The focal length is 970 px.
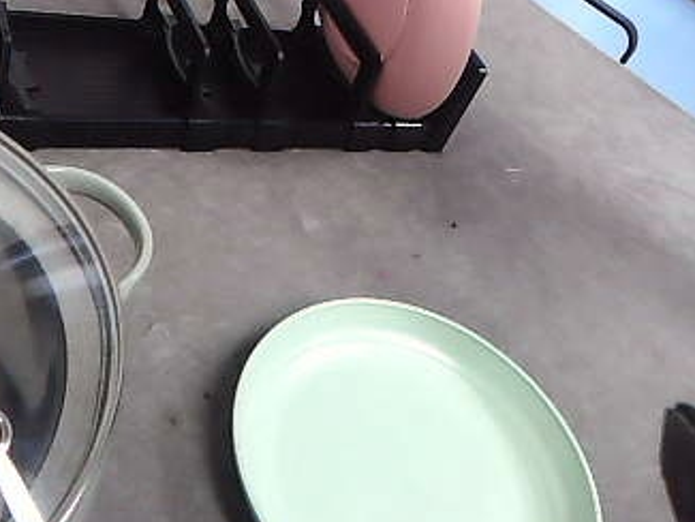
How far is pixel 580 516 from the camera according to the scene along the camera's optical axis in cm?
53.7

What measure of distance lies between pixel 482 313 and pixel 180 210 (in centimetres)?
20.4

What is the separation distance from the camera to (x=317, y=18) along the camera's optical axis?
0.720 metres

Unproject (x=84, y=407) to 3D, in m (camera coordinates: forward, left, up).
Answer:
(0.321, 0.087, -0.048)

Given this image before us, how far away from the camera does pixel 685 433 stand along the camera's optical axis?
0.112m

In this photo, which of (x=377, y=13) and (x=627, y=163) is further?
(x=627, y=163)

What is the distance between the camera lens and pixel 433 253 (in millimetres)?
657

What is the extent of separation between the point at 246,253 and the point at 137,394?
129 mm

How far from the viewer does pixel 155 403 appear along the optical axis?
0.494 m

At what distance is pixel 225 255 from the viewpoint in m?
0.583

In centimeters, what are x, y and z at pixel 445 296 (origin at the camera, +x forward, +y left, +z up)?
(63.3, -6.4, -2.3)

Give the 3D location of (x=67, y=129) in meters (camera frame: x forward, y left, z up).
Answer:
(0.580, 0.170, 0.080)

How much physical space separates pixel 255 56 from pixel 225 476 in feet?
1.062

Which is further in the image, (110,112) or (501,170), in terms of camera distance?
(501,170)

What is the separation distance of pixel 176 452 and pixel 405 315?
163 millimetres

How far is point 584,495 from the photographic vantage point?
1.790ft

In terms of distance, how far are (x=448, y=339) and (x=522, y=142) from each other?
0.905 feet

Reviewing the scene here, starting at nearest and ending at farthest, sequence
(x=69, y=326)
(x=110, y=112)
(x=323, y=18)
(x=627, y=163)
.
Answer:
1. (x=69, y=326)
2. (x=110, y=112)
3. (x=323, y=18)
4. (x=627, y=163)

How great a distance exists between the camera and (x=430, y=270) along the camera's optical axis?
2.112ft

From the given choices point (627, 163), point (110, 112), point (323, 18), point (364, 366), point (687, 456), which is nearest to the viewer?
point (687, 456)

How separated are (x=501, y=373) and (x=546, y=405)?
3.1cm

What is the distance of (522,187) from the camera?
752 mm

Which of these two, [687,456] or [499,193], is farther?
[499,193]
